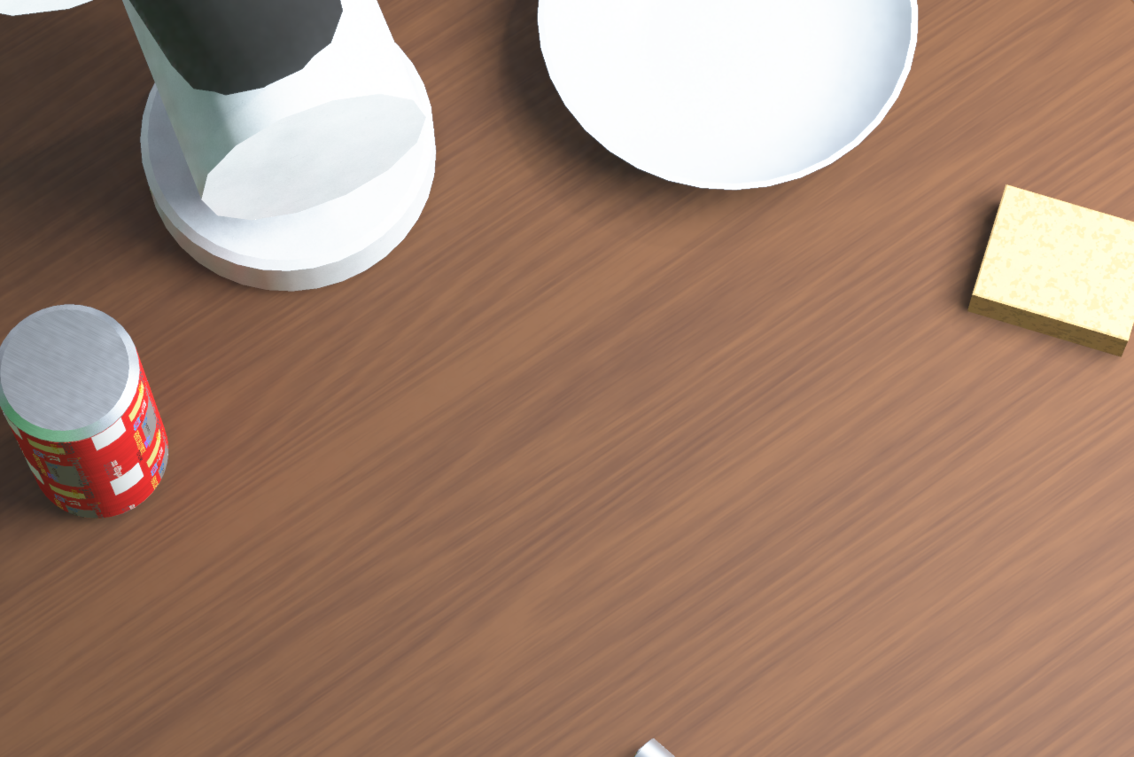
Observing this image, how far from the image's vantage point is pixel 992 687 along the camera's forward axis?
1.617 metres

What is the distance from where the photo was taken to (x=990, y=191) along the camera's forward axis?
1.703 m

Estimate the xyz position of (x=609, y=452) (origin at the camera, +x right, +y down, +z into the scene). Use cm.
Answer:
(2.0, 3.6, 165.8)

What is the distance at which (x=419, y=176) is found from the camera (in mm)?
1671

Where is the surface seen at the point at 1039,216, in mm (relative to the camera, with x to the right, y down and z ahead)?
(230, -79, 1672)

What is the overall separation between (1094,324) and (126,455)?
46.6 cm

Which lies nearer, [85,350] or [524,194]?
[85,350]

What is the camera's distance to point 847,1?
5.658 ft

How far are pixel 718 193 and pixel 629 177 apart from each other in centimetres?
4.5

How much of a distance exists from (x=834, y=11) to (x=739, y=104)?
6.9cm

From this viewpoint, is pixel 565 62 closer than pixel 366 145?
No

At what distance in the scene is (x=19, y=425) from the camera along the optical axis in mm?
1539

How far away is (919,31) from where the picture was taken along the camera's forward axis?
5.685ft

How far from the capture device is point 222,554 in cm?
164.2

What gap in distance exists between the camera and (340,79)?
153.1 cm

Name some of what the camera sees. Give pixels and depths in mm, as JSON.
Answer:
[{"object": "can", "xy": [82, 410], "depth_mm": 1537}]

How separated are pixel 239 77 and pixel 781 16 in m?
0.337

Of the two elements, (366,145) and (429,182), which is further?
(429,182)
